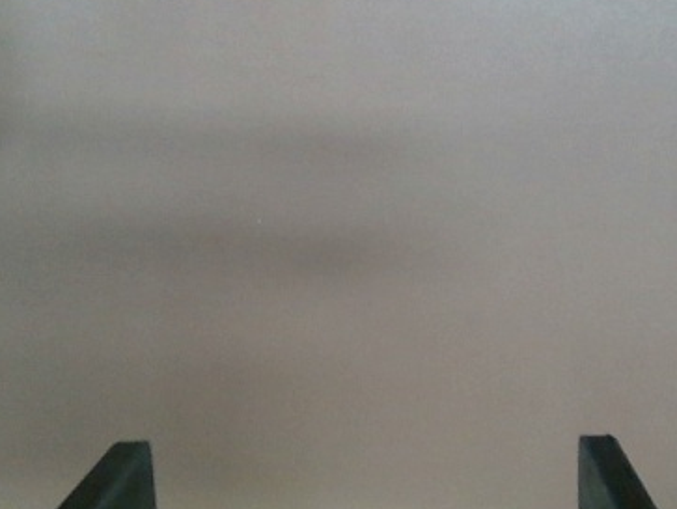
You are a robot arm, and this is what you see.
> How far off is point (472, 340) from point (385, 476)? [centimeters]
16.5 cm
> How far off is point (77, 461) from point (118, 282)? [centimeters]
19.6 cm
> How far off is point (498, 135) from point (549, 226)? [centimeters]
9.2 cm
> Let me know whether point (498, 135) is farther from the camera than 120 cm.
No
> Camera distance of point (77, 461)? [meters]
0.759 m
